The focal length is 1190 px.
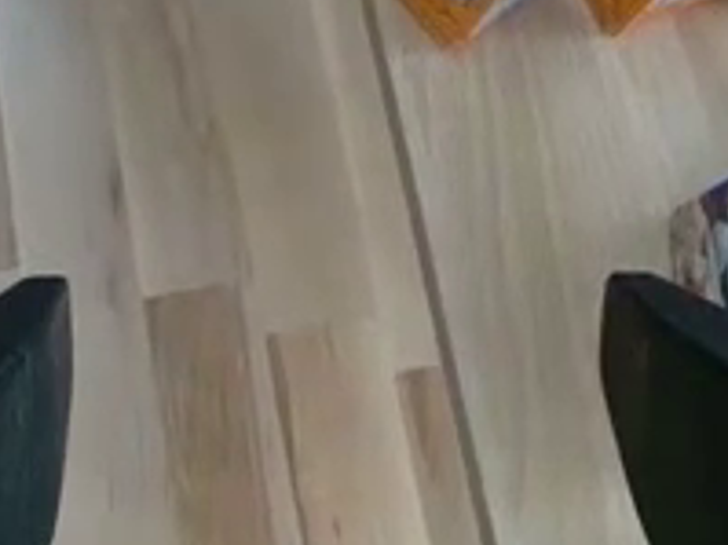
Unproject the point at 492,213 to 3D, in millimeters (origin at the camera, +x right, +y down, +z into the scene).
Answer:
(34, -17, 334)

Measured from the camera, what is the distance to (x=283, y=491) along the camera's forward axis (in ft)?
1.482

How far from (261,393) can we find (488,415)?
15.4cm

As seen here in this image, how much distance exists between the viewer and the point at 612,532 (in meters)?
0.321

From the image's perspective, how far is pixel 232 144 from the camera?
18.75 inches

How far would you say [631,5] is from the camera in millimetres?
333

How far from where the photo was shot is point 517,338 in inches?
12.88

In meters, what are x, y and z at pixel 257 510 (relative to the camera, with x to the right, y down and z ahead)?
(-0.040, 0.086, 0.449)

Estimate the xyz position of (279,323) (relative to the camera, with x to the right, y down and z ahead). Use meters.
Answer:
(-0.034, 0.019, 0.465)

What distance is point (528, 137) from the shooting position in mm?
341

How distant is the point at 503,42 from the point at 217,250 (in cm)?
16.6

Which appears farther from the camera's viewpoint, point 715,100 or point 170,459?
point 170,459

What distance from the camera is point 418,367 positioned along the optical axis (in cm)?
47.3

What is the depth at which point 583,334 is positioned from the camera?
331 millimetres

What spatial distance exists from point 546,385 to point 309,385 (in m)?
0.153

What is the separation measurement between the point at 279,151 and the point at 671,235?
0.611 ft

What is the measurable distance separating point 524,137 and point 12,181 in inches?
8.48

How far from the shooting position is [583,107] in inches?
13.62

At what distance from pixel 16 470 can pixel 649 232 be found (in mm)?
276
